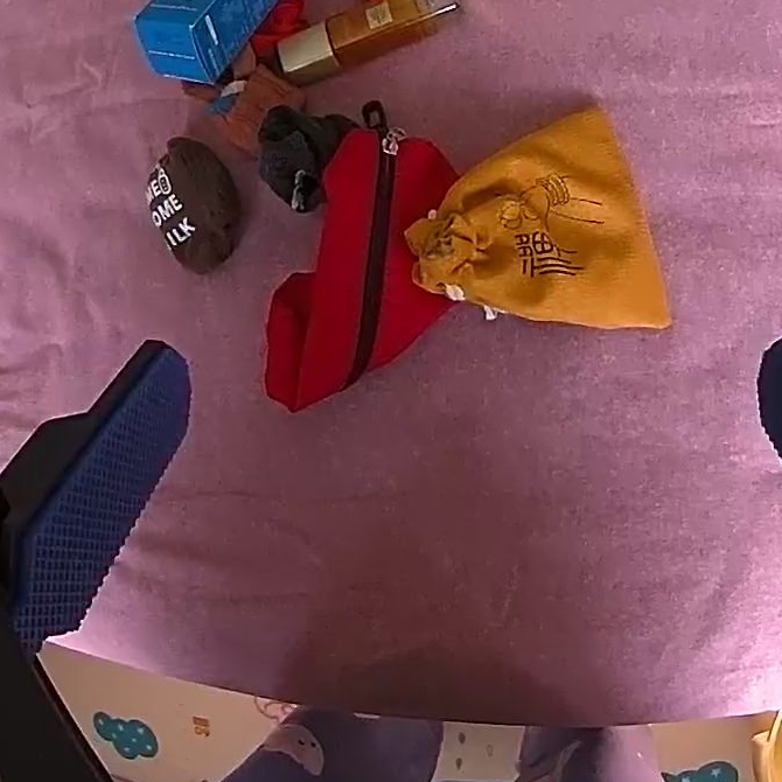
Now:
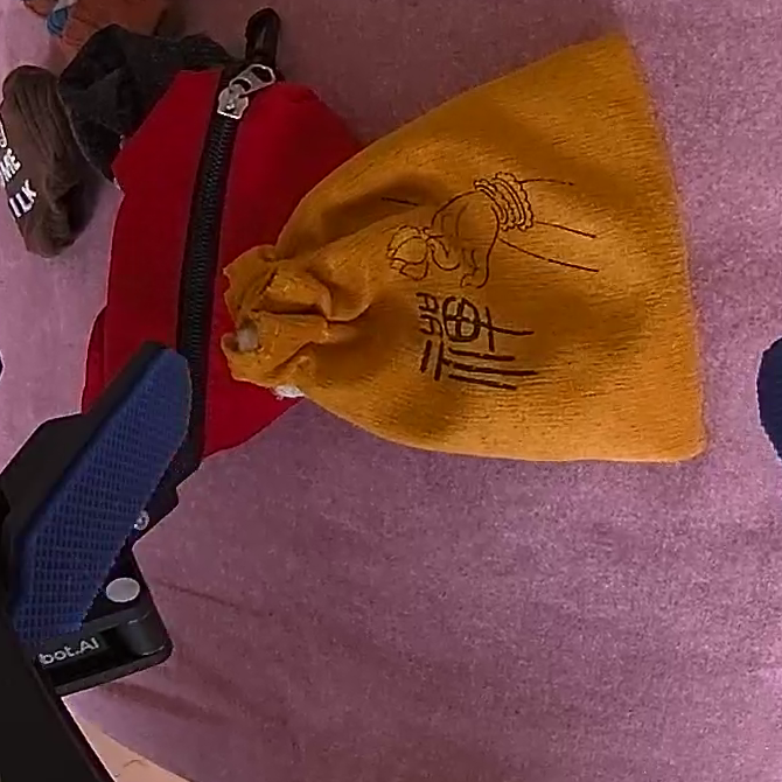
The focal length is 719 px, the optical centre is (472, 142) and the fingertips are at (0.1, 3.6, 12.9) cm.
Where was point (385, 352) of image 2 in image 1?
[504, 263]
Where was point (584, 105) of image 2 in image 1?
[585, 142]
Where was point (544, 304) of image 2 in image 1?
[579, 239]
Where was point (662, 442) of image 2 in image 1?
[648, 315]
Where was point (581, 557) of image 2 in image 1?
[611, 400]
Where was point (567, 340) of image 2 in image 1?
[595, 253]
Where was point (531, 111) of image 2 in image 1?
[559, 145]
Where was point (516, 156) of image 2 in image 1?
[556, 166]
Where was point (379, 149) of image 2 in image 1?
[486, 165]
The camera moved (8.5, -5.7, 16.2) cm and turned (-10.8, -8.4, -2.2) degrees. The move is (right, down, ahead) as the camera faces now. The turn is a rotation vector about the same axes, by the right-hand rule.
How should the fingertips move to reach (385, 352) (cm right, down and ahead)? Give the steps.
In image 1: (504, 263)
Lens distortion: small
Without the rotation = (504, 263) rotated by (10.8, 8.4, 2.2) degrees = (608, 130)
Disparity in x = 608 - 385 = 223 px
Pixels from centre = 608 - 472 = 136 px
Depth = (focal length * move right - pixels from centre * move ahead) / disparity = (719 * 8.5 - 136 * 16.2) / 223 = (6111.5 - 2203.2) / 223 = 3908.3 / 223 = 17.5 cm
Right of the camera: about -2.2 cm
Down from the camera: about 5.3 cm
From the fingertips = (right, down, depth) - fingertips = (-2.2, 5.3, 17.5) - (0.1, 3.6, 12.9) = (-2.3, 1.7, 4.6) cm
Would the fingertips close on that exact spot? no
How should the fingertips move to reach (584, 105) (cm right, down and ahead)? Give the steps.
In image 1: (585, 142)
Lens distortion: small
Without the rotation = (585, 142) rotated by (10.8, 8.4, 2.2) degrees = (702, 9)
Disparity in x = 702 - 584 = 118 px
Pixels from centre = 702 - 472 = 230 px
Depth = (focal length * move right - pixels from centre * move ahead) / disparity = (719 * 8.5 - 230 * 16.2) / 118 = (6111.5 - 3726) / 118 = 2385.5 / 118 = 20.2 cm
Right of the camera = (x - centre x) * depth / focal length = (584 - 472) * 20.2 / 719 = 3.1 cm
Down from the camera = (y - centre y) * depth / focal length = (105 - 142) * 20.2 / 719 = -1.0 cm
From the fingertips = (right, down, depth) - fingertips = (3.1, -1.0, 20.2) - (0.1, 3.6, 12.9) = (3.0, -4.6, 7.3) cm
Would the fingertips close on that exact spot? no
